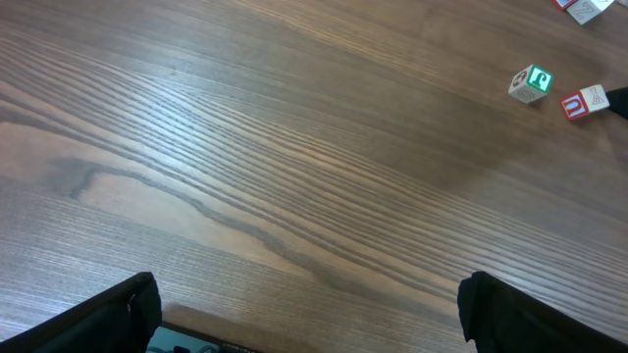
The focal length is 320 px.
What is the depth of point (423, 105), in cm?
38.7
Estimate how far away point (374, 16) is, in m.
0.400
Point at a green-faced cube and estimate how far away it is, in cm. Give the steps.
Location: (531, 84)
Endpoints: (514, 76), (547, 92)
Apparent span = √((547 − 514)² + (92 − 76)²) = 37 px
True span ≈ 4.2 cm
Distance = focal length × true span ÷ apparent span = 320 × 4.2 ÷ 37 = 36.3 cm
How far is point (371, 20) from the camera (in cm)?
39.9
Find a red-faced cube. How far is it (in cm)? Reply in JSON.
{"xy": [587, 101], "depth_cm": 37.9}
